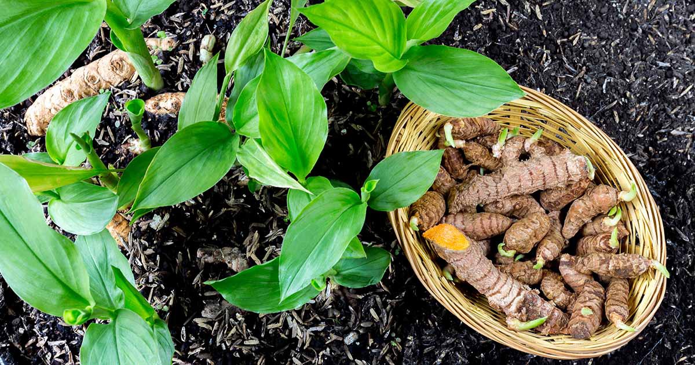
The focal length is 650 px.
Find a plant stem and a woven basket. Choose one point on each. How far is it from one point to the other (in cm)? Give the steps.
Plant stem: pixel (97, 163), depth ≈ 38.4 cm
Woven basket: pixel (607, 173), depth ≈ 48.7 cm
Offset in the image plane ≈ 34.4 cm
Depth offset = 48.7 - 38.4 = 10.3 cm
Total distance = sqrt(offset in the image plane^2 + depth offset^2) = sqrt(34.4^2 + 10.3^2) = 35.9 cm
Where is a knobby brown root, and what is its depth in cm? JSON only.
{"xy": [83, 86], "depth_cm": 46.4}
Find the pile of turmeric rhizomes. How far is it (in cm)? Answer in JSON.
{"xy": [530, 230], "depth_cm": 46.8}
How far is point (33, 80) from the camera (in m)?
0.321
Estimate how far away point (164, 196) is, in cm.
34.9
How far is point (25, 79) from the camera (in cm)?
32.0
